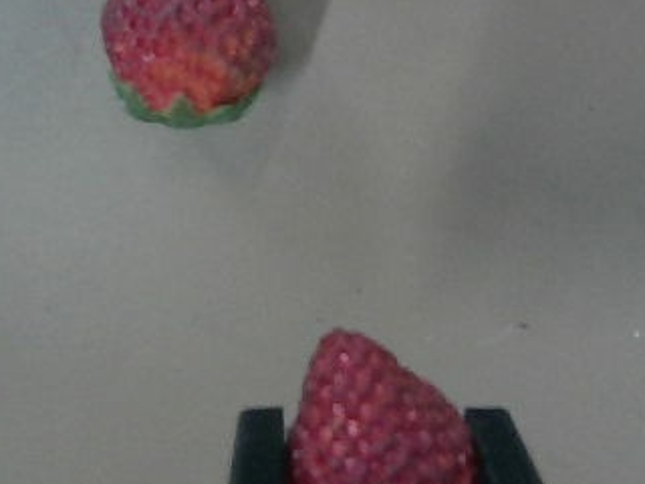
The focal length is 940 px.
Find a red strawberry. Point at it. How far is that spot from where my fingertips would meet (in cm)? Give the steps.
Where the fingertips would meet: pixel (374, 467), depth ≈ 16.0 cm
Red strawberry: pixel (377, 444), depth ≈ 12.9 cm
Forward = object depth − fingertip depth = 12.9 − 16.0 = -3.1 cm
Right of the fingertips ≈ -0.2 cm
Down from the fingertips ≈ -1.4 cm
Straight-line distance = √(forward² + right² + down²) = √((-3.1)² + (-0.2)² + (-1.4)²) = 3.4 cm
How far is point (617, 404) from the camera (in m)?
0.223
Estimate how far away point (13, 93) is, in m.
0.196
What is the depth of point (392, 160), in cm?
19.8
